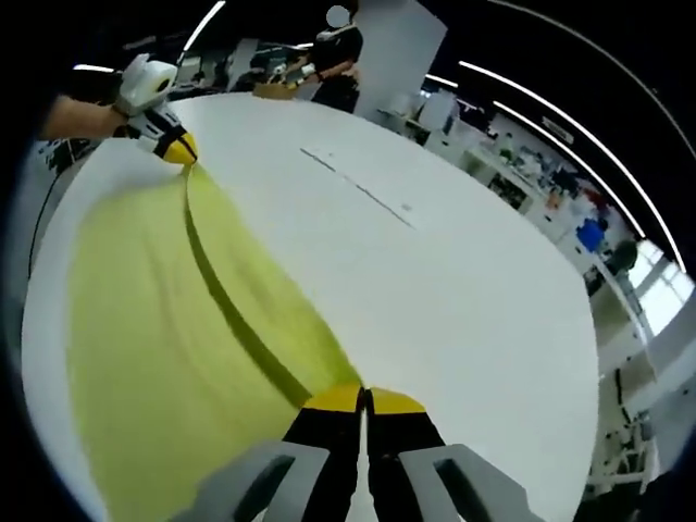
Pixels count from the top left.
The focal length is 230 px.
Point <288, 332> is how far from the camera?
about 140 mm
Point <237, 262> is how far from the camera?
about 170 mm
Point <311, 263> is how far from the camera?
about 208 mm
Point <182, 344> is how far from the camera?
about 118 mm
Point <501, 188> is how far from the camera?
about 3659 mm
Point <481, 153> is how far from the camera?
about 1835 mm
